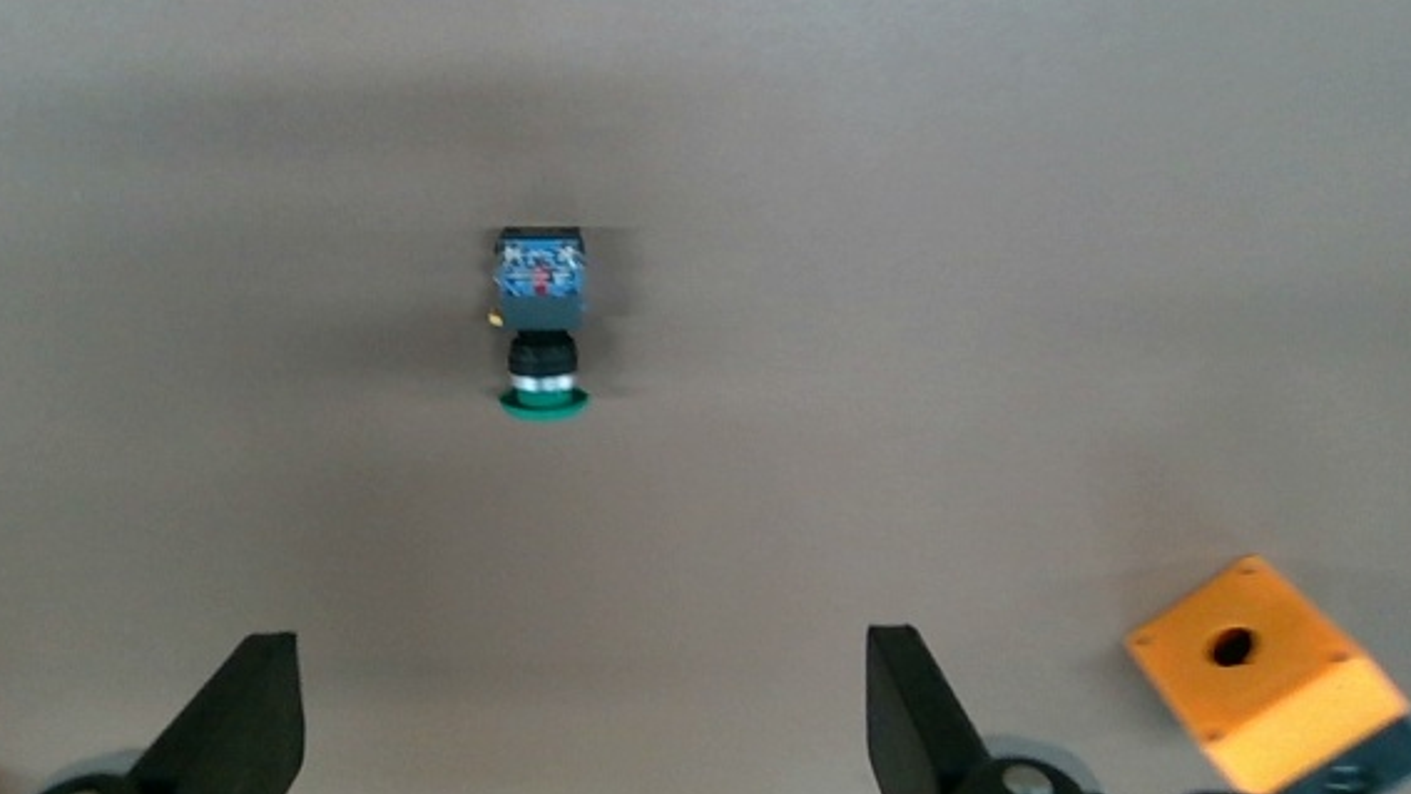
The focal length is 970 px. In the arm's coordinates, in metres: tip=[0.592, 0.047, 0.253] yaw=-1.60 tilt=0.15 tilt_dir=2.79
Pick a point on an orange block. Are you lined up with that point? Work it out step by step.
Orange block: at (1275, 690)
Spot straight below the gripper: (645, 278)
Gap right in the image ≈ 0.255 m
Gap up in the image ≈ -0.157 m
Image right, in the arm's axes = (cos(yaw), sin(yaw)) = (cos(-1.60), sin(-1.60)) = (-0.029, -1.000)
Image up, in the arm's axes = (-sin(yaw), cos(yaw)) = (1.000, -0.029)
Move = gap right × image right + gap up × image up = 0.255 × (-0.029, -1.000) + (-0.157) × (1.000, -0.029) = (-0.164, -0.250) m
Goal = tip + move = (0.592, 0.047) + (-0.164, -0.250) = (0.428, -0.203) m
Length of the move = √((-0.164)² + (-0.250)²) = 0.299 m
Lined up (within 0.02 m)? 0.299 ≥ 0.02, so no
